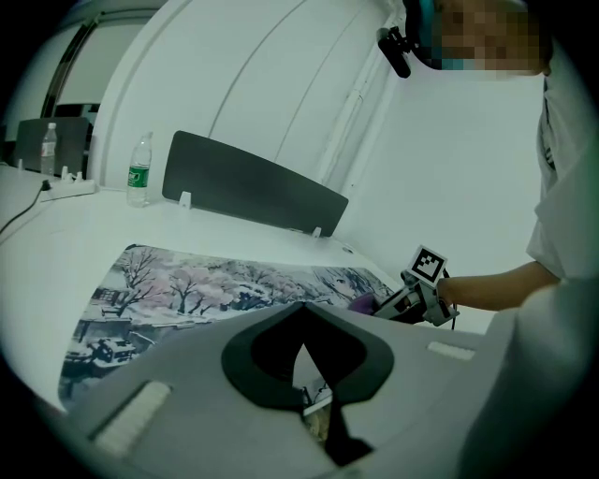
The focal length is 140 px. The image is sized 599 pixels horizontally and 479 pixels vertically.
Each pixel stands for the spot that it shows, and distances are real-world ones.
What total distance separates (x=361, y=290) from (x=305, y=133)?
28.29 inches

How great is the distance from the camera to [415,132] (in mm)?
600

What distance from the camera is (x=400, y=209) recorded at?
2.216 feet

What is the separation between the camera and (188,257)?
241mm

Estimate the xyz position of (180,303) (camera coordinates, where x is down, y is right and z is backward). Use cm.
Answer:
(9.9, -17.8, -15.6)

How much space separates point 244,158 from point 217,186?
0.139 meters

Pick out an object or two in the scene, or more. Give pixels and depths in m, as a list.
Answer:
- dark divider panel (253, 187): 0.500 m

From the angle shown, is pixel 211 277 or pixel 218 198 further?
pixel 218 198

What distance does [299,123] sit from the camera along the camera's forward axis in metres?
0.563

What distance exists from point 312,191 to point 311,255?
0.950 feet

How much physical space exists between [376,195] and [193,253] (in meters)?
0.915

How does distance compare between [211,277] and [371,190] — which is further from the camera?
[371,190]

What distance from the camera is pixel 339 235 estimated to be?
943 mm

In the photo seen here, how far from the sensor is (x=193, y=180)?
0.395 m

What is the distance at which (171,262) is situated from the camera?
8.17 inches

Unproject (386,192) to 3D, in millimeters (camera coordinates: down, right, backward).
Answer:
(-257, 494, -745)

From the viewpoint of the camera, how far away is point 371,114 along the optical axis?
65.7cm

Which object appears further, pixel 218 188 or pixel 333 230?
pixel 333 230
